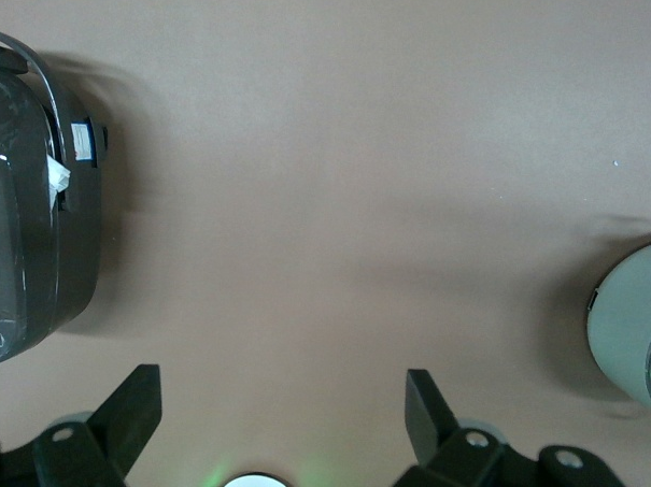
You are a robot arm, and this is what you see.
The gripper should point straight at the cooker at pixel (x=22, y=197). How far must it move in each in-plane direction? Measure in cm. Tell me briefly. -> It needs 29.4 cm to the left and 7.6 cm up.
how far ahead of the gripper tips is the cooker at pixel (x=22, y=197) along its axis
Measure in cm. Tell me briefly. -> 27.9 cm in the pointing direction.
